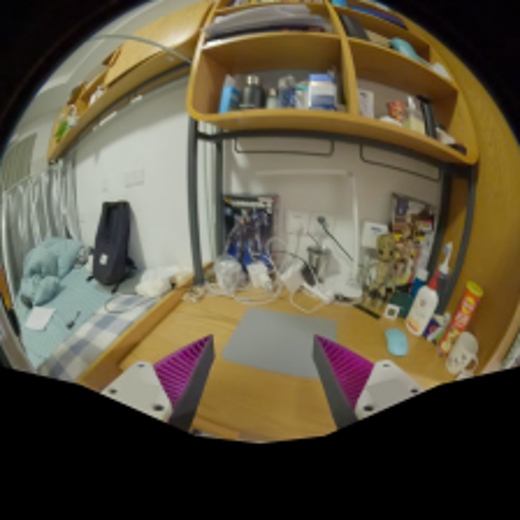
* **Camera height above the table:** 15.4 in
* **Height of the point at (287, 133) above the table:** 20.1 in
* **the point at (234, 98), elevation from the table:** 23.9 in
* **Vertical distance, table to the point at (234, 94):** 24.5 in
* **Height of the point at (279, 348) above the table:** 0.0 in
